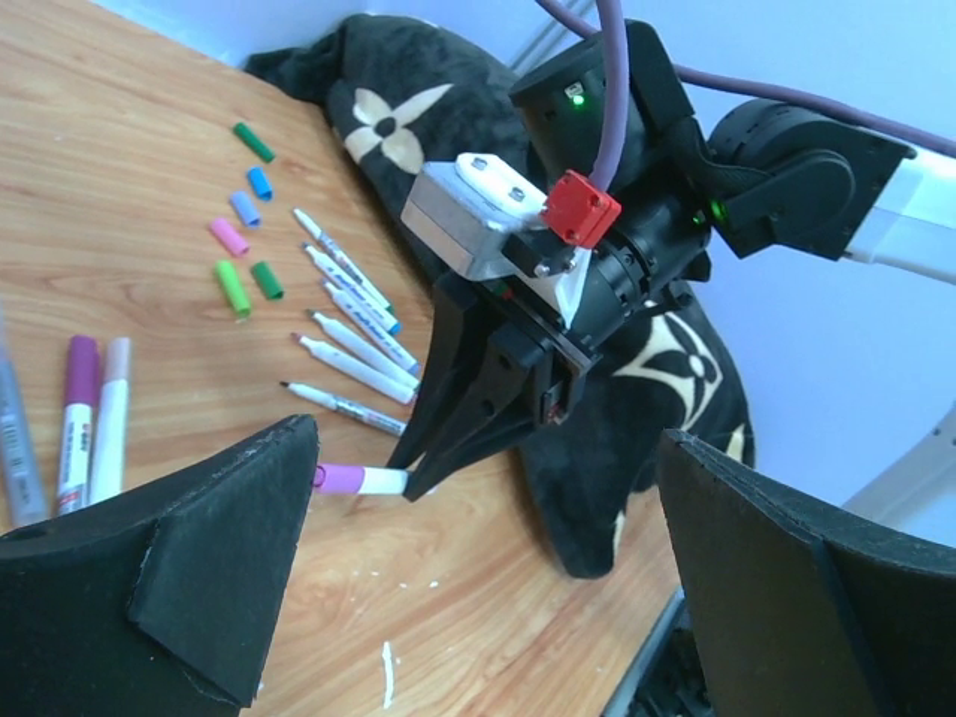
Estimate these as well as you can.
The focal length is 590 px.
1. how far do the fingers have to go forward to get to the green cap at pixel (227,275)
~8.6 in.
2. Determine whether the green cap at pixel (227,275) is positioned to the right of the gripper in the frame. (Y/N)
N.
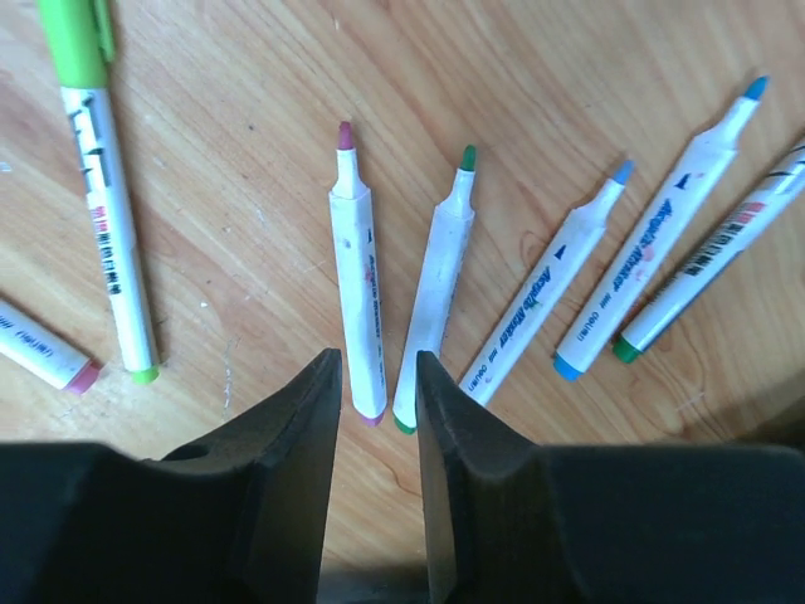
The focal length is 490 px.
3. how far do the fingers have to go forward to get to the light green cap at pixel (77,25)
~1.8 in.
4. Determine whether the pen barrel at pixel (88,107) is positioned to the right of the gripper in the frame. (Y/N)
N.
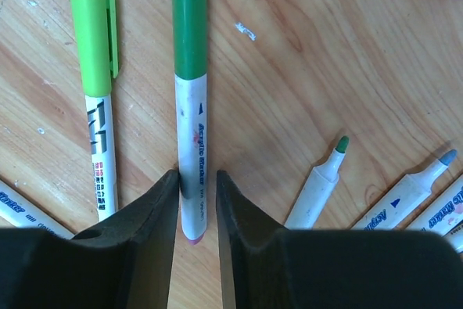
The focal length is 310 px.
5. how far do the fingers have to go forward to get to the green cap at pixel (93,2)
~0.8 in.
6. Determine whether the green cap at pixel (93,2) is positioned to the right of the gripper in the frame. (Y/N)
N.
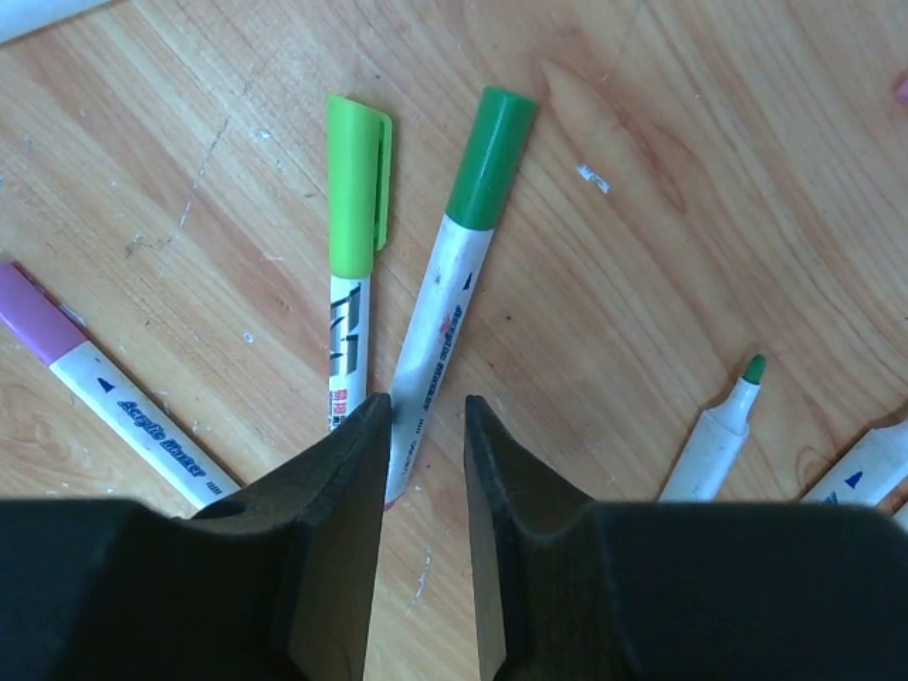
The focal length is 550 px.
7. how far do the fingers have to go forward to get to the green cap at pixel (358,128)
~1.3 in.
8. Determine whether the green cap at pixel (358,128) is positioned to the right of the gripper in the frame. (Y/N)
N.
